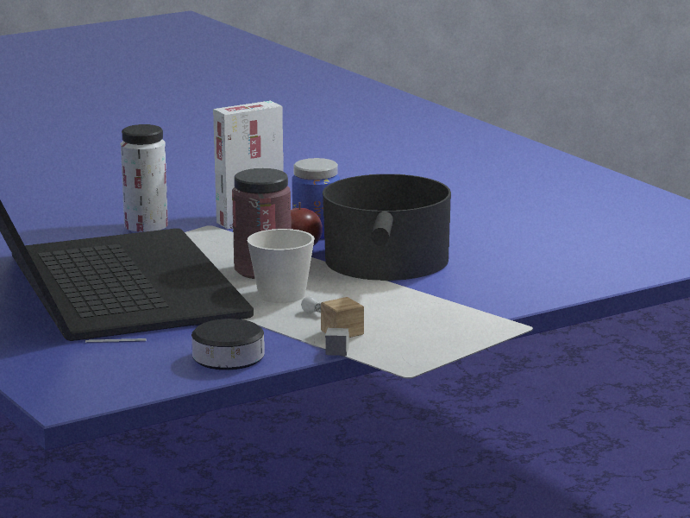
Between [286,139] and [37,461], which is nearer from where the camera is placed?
[286,139]

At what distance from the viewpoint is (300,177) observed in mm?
2886

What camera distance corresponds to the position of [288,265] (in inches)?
103.84

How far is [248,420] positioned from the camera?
152.37 inches

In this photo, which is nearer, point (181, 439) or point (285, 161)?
point (285, 161)

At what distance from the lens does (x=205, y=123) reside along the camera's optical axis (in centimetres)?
349.3

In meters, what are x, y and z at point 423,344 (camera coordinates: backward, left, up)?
(-2.519, -0.094, -0.103)

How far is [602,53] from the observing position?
501.3cm

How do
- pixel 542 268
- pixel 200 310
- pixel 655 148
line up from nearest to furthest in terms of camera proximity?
pixel 200 310 → pixel 542 268 → pixel 655 148

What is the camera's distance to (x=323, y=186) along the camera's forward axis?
2.881m

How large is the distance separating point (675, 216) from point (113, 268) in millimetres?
812

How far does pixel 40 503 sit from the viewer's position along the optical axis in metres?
3.544

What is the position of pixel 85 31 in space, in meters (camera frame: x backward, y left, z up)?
(-4.163, 0.512, 0.449)

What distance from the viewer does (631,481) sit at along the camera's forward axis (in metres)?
3.608

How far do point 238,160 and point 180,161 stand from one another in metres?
0.365

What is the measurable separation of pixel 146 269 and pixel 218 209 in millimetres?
246

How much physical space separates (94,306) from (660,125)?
106.41 inches
